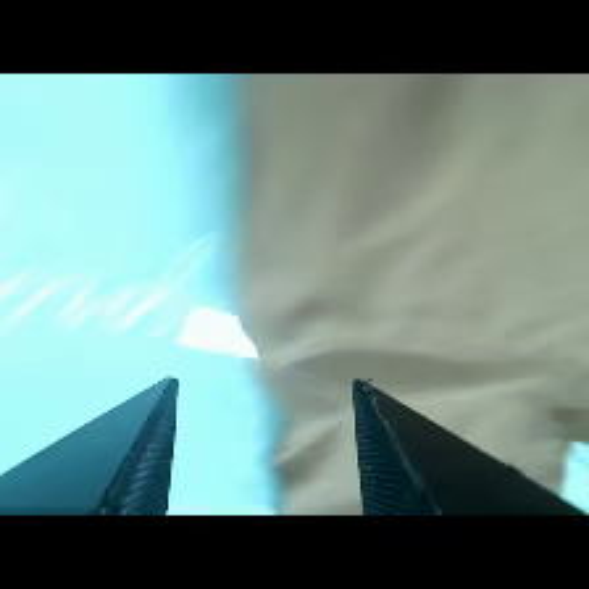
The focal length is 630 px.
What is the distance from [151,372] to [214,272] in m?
0.05

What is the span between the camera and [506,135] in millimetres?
242

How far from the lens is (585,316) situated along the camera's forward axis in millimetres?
320

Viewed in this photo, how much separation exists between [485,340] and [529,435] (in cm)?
10.3

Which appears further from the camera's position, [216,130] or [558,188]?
[558,188]

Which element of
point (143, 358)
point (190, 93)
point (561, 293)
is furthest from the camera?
point (561, 293)

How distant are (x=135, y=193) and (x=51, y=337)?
62mm

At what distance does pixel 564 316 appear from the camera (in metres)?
0.31

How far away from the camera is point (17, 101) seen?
0.571 ft

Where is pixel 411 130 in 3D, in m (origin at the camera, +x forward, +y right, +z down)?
(0.223, 0.048, -0.062)

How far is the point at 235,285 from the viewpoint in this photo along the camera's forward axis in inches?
9.24

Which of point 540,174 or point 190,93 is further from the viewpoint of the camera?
point 540,174

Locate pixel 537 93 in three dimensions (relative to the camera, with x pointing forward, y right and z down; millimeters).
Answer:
(237, 99, -79)

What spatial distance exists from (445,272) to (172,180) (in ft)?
0.41

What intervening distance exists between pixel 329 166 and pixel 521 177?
0.290 feet

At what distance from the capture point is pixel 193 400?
0.26m

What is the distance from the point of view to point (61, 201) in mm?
195

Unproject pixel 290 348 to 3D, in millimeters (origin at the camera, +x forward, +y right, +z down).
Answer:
(263, 7, 18)

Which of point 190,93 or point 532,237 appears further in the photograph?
point 532,237

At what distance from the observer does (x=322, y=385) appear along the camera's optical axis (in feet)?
0.93

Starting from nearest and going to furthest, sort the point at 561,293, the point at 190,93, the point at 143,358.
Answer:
the point at 190,93 < the point at 143,358 < the point at 561,293

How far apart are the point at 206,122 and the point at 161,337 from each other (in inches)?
3.29

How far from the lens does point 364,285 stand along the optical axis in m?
0.25
